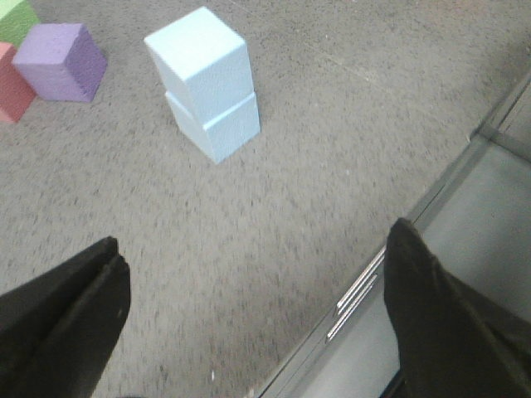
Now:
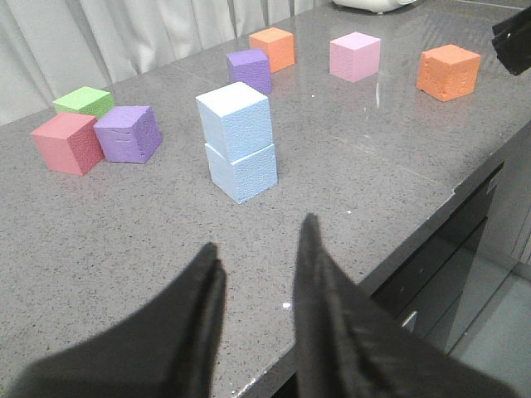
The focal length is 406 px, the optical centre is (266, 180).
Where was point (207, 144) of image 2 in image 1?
[168, 93]
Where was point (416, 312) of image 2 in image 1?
hidden
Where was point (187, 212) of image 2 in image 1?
[155, 178]
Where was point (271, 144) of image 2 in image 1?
[251, 90]
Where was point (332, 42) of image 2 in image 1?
out of view
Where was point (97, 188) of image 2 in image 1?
[38, 142]
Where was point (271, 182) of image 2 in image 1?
[253, 133]
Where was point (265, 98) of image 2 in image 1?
[242, 43]
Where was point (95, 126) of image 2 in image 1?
[15, 61]
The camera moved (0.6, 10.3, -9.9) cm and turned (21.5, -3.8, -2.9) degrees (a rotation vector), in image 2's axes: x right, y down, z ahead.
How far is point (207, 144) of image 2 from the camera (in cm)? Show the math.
Match in image 1: (168, 93)
Lens distortion: small
With the camera's turn undone = (168, 93) rotated by (-21.5, 3.8, 2.9) degrees = (198, 243)
Disparity in y = 243 - 144 = 99 px
Pixels from centre = 243 - 180 = 63 px
Depth = (focal length * move down - pixels from centre * move ahead) / disparity = (406 * 10.3 - 63 * (-9.9)) / 99 = (4181.8 - (-623.7)) / 99 = 4805.5 / 99 = 48.5 cm
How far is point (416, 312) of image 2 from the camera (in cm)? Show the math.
Match in image 1: hidden, so can't triangulate
Estimated depth ~ 60.8 cm
